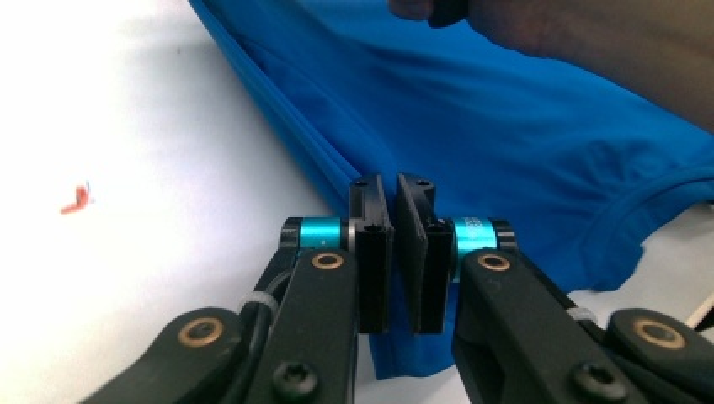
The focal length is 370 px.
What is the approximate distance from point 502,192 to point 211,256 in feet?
0.415

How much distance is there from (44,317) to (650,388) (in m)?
0.140

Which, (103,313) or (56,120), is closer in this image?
(103,313)

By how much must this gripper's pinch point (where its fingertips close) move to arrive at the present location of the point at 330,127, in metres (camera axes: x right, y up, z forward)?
(-0.021, 0.034, 0.044)

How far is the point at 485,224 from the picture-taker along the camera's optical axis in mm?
89

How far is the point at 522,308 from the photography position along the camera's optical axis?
0.061m

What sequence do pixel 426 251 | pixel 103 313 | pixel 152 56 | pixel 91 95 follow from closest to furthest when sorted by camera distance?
pixel 426 251
pixel 103 313
pixel 91 95
pixel 152 56

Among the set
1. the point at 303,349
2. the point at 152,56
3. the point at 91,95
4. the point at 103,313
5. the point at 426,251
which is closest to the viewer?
the point at 303,349

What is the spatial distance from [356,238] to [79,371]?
0.279 feet

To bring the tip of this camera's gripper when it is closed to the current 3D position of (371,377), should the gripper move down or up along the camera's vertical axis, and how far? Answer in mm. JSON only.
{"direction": "down", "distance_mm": 46}

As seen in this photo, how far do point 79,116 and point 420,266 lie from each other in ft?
0.488

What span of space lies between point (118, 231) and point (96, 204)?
1.4 centimetres

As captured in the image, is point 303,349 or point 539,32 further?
point 539,32

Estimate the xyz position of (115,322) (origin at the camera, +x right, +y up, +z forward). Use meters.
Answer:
(-0.072, -0.036, 0.107)

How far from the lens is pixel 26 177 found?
126 mm

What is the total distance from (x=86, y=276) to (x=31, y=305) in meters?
0.014

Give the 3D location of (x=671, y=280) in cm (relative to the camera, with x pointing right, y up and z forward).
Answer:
(14.6, -3.6, 16.9)

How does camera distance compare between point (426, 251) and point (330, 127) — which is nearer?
point (426, 251)

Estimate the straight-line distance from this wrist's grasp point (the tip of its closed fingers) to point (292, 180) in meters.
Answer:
0.055

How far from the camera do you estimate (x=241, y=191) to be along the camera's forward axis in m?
0.143

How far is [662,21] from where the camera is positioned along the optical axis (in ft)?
0.380

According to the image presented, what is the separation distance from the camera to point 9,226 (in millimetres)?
116

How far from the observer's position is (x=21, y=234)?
0.115 metres

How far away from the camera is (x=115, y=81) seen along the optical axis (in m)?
0.161

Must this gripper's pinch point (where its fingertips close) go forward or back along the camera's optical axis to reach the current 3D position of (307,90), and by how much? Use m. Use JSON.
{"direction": "forward", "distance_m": 0.056}

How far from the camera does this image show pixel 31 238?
115 millimetres

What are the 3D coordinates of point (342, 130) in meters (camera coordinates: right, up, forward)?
(-0.006, 0.030, 0.155)
